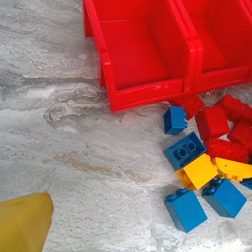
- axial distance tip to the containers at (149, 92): 7.7 in
